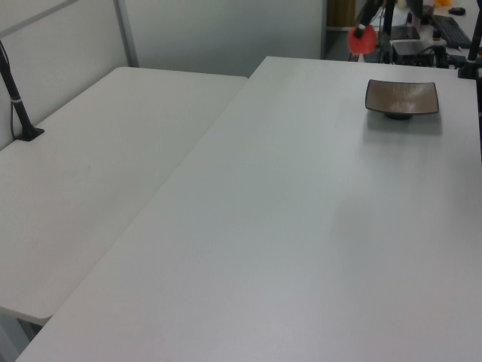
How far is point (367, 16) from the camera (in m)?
1.245
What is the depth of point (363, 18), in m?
1.164
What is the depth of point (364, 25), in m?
1.190
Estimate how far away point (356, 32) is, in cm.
120.7
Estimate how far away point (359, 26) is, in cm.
119.6
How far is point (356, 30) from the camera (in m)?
1.211
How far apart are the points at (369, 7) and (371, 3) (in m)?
0.012
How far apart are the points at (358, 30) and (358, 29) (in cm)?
0.3
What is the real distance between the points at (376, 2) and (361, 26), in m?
0.071
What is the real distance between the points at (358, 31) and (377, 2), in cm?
8.7
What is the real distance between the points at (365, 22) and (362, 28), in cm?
2.8
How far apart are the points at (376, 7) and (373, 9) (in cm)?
0.8
